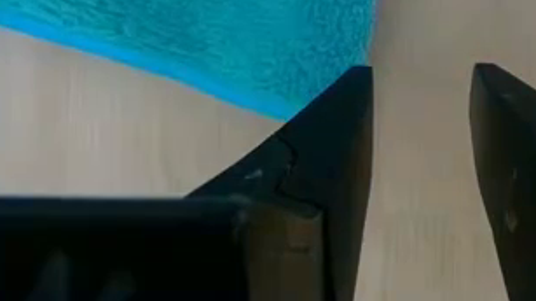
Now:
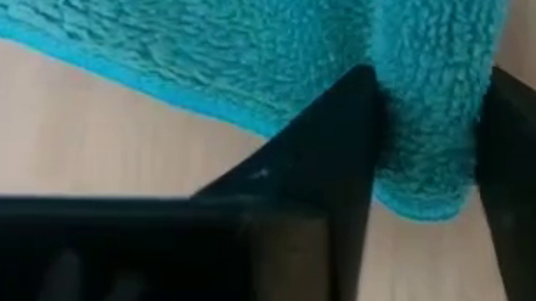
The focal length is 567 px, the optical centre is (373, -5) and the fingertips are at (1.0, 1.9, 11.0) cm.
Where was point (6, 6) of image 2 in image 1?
[18, 4]
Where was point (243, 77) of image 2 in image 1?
[188, 43]
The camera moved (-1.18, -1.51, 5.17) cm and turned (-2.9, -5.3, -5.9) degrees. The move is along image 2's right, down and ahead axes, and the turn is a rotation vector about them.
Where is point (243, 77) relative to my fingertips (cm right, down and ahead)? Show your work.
Match in image 1: (188, 43)
Lens distortion: small
Corrected for the turn = (188, 43) rotated by (2.9, 5.3, 5.9) degrees = (242, -3)
Parallax in y = -3 - 77 = -80 px
Pixels from centre = -3 - (-5) = 2 px
Depth = (focal length * move down - pixels from centre * move ahead) / parallax = (567 * (-1.51) - 2 * 5.17) / (-80) = (-856.17 - 10.34) / (-80) = -866.51 / (-80) = 10.8 cm
Right of the camera = (x - centre x) * depth / focal length = (243 - 373) * 10.8 / 567 = -2.5 cm
Down from the camera = (y - centre y) * depth / focal length = (77 - (-5)) * 10.8 / 567 = 1.6 cm
From the fingertips = (right, down, depth) - fingertips = (-2.5, 1.6, 10.8) - (1.0, 1.9, 11.0) = (-3.5, -0.3, -0.2) cm
Would the fingertips close on that exact spot? maybe
